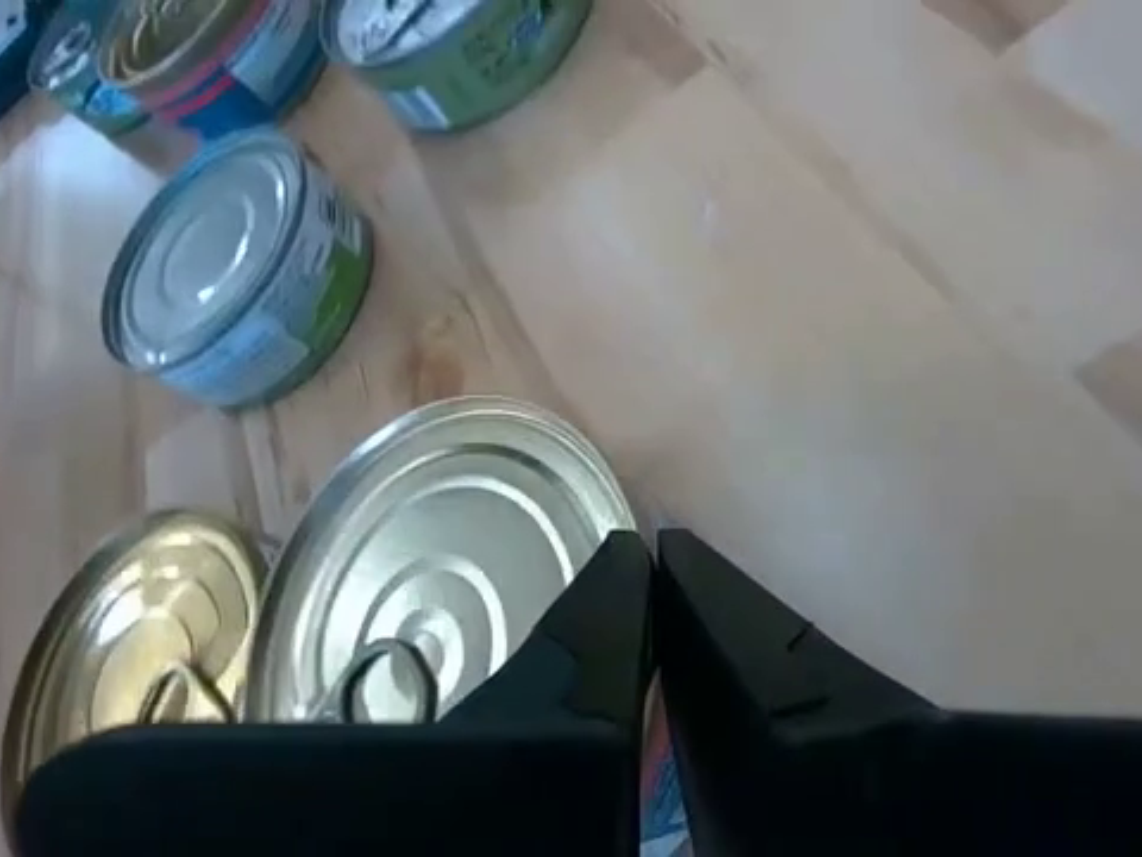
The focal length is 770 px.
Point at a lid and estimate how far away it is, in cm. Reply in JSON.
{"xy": [215, 224], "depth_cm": 23.6}
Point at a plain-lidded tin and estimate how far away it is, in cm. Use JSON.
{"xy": [241, 265], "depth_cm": 22.2}
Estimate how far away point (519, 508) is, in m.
0.16
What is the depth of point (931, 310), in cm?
15.3
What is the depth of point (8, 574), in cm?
27.3
